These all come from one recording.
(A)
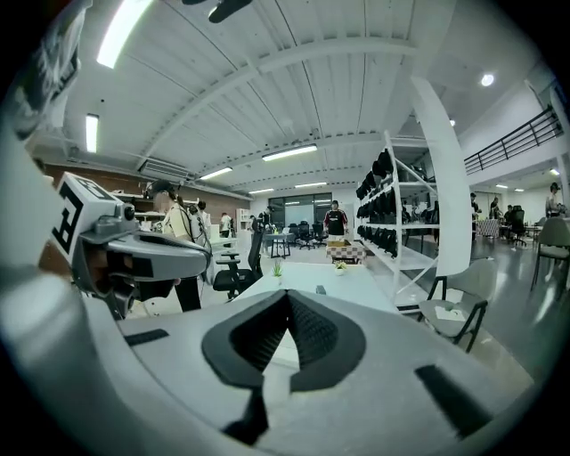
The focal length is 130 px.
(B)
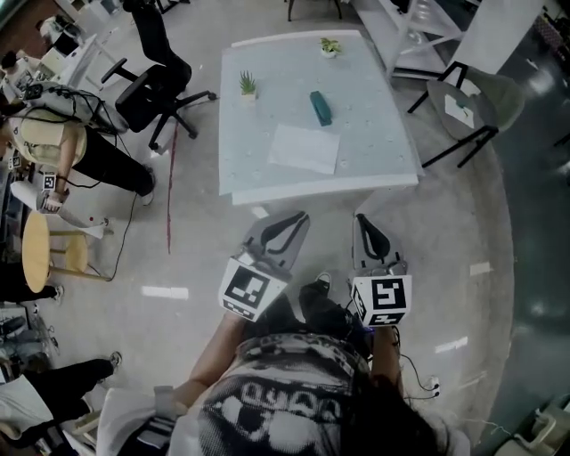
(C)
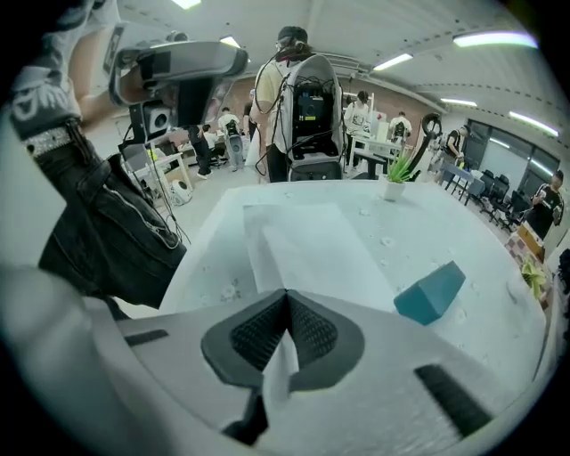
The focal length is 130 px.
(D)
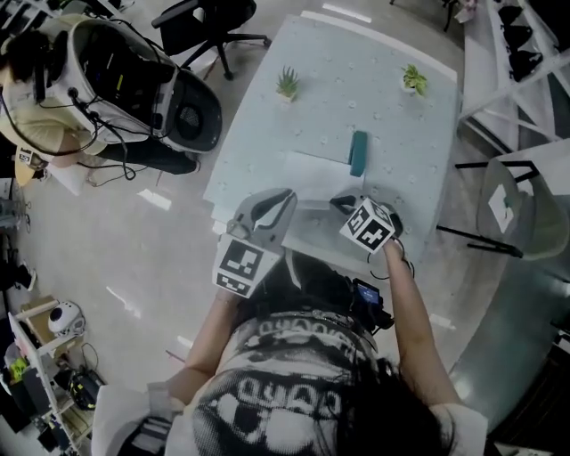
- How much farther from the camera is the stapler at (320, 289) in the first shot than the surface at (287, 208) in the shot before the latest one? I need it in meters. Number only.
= 0.23
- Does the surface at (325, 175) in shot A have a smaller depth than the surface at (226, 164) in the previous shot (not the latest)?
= no
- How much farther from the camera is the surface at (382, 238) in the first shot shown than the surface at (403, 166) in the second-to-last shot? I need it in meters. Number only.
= 1.14
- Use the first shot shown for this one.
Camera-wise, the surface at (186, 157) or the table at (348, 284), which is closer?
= table at (348, 284)
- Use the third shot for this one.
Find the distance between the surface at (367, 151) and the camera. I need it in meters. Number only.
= 1.71
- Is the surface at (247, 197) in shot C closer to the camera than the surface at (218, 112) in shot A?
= yes
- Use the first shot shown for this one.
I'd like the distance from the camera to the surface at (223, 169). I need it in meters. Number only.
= 3.18
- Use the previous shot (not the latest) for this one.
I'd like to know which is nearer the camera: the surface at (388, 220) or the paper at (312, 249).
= paper at (312, 249)
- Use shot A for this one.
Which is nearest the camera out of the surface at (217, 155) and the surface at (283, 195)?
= surface at (217, 155)
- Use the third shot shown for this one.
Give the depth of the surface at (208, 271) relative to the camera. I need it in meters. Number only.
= 0.15
